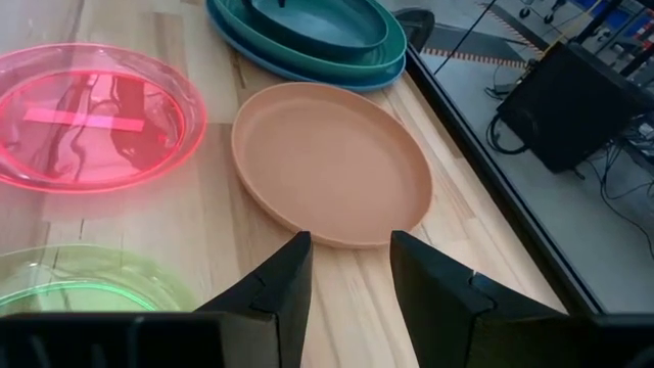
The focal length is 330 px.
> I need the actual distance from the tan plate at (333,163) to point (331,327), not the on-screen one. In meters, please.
0.148
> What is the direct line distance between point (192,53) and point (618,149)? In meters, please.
2.946
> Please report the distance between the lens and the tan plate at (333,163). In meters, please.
0.311
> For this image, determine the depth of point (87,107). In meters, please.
0.258
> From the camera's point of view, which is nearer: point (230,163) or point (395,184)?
point (230,163)
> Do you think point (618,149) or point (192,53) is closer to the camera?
point (192,53)
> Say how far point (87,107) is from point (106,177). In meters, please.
0.072
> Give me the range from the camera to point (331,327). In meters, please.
0.217
